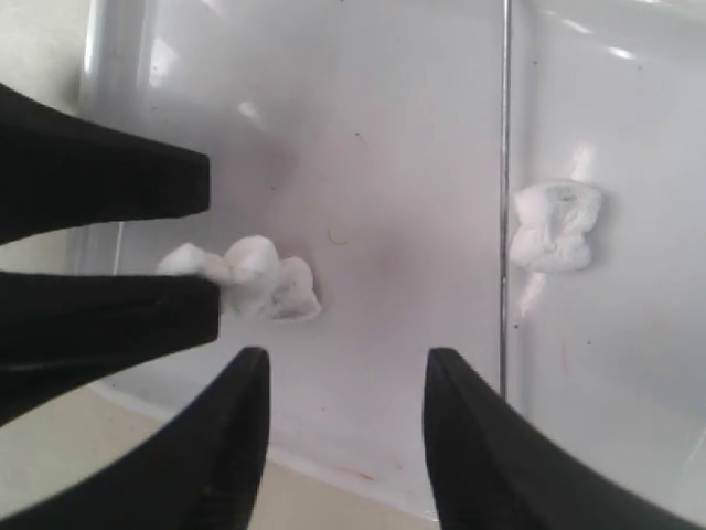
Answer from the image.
Sideways adjustment for the skewer near (506, 166)? Reply in plain English. Relative to the jaws, the side-to-side position of the skewer near (506, 166) is 5.5 cm to the right.
Report the skewer near (506, 166)'s offset above or below the gripper's aim line in the gripper's frame. Reply in plain English. According to the wrist camera, the skewer near (506, 166) sits relative to the claw's center line at 3.1 cm up.
How much more forward travel do the fingers need to be level with the skewer near (506, 166)? Reply in plain English. To be level with the skewer near (506, 166), the gripper must still advance 8.1 cm.
